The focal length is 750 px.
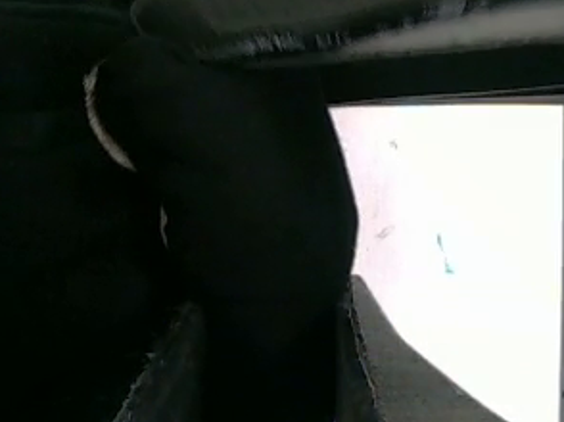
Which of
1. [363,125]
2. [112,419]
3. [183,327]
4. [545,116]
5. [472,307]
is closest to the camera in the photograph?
[112,419]

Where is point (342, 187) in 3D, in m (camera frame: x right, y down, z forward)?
(0.011, -0.004, 0.130)

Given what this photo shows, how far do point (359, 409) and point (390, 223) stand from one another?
117 mm

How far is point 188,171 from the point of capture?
0.401 feet

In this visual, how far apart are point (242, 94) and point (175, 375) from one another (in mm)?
45

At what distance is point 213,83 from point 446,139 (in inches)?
4.55

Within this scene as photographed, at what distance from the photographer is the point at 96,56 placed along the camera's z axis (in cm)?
12.3

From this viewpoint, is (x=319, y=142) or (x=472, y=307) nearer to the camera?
(x=319, y=142)

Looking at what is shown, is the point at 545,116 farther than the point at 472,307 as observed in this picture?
Yes

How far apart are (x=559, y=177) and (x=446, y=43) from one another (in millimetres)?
204

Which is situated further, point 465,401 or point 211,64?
point 211,64

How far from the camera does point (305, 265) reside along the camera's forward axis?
0.422 ft

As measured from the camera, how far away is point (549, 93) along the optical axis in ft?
0.36

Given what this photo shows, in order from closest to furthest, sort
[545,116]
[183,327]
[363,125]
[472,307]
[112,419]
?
1. [112,419]
2. [183,327]
3. [363,125]
4. [472,307]
5. [545,116]

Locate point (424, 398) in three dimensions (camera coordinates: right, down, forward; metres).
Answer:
(0.017, 0.022, 0.087)

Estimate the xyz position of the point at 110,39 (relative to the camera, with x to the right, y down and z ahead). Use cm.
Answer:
(-2.8, -2.9, 12.4)

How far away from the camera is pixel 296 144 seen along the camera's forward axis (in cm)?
12.3

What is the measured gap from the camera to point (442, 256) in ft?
0.72

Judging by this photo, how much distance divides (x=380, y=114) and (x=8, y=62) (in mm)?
104

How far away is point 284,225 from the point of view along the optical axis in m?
0.13

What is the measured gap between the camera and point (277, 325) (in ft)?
0.43

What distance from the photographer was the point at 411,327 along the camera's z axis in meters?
0.21
